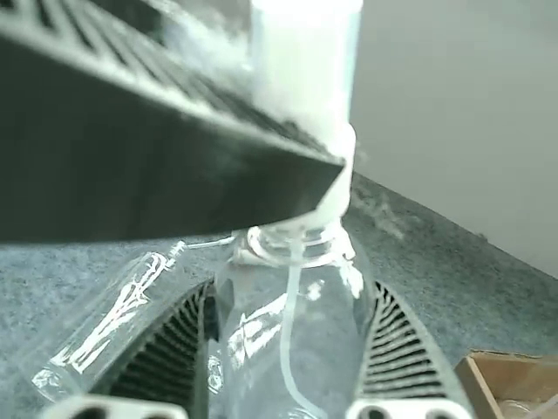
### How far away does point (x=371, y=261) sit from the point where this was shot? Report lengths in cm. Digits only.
35.5

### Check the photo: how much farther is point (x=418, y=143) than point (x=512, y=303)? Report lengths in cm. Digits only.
8.4

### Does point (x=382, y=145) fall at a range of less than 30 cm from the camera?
no

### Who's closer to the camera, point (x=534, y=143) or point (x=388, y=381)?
point (x=388, y=381)

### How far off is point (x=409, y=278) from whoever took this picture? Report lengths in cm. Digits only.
35.0

